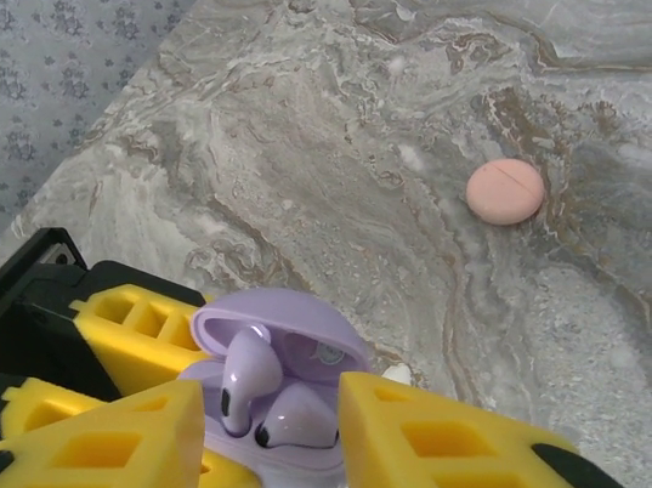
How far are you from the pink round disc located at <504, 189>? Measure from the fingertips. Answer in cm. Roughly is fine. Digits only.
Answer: 29
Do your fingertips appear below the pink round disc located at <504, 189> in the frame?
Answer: yes
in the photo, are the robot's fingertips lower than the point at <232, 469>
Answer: no
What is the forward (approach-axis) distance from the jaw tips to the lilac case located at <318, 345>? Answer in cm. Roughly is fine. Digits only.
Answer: 2
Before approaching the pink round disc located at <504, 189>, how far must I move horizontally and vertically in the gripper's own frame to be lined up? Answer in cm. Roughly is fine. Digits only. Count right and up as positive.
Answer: 16, -5
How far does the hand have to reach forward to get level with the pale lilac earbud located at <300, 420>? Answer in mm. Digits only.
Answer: 7
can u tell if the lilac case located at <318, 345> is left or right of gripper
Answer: right
